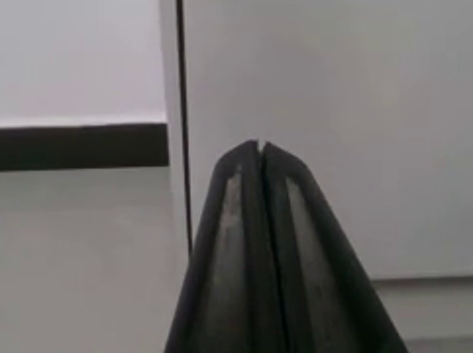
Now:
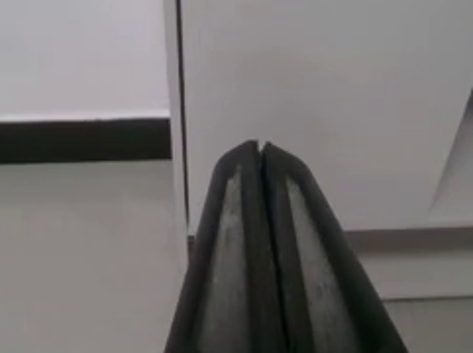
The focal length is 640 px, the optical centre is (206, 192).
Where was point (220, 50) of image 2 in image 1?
[230, 101]
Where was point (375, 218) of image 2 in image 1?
[408, 270]
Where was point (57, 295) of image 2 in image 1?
[42, 334]
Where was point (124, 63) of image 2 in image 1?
[115, 65]
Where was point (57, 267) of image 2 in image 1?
[42, 300]
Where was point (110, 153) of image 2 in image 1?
[102, 162]
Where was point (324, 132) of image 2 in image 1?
[355, 187]
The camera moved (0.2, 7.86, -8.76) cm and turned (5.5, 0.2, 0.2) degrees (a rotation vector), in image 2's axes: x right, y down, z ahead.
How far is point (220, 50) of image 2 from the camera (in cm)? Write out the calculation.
Match in image 1: (230, 101)
Lens distortion: small
Without the rotation = (230, 101) rotated by (-5.5, -0.2, -0.2) degrees = (227, 163)
Disparity in y = 163 - 50 = 113 px
Pixels from centre = 163 - 192 = -29 px
Depth = (focal length * move down - pixels from centre * move ahead) / disparity = (640 * 7.86 - (-29) * (-8.76)) / 113 = (5030.4 - 254.04) / 113 = 4776.36 / 113 = 42.3 cm
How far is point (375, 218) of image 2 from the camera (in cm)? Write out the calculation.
Match in image 1: (408, 270)
Lens distortion: small
Without the rotation = (408, 270) rotated by (-5.5, -0.2, -0.2) degrees = (409, 332)
Disparity in y = 332 - 218 = 114 px
Pixels from centre = 332 - 192 = 140 px
Depth = (focal length * move down - pixels from centre * move ahead) / disparity = (640 * 7.86 - 140 * (-8.76)) / 114 = (5030.4 - (-1226.4)) / 114 = 6256.8 / 114 = 54.9 cm
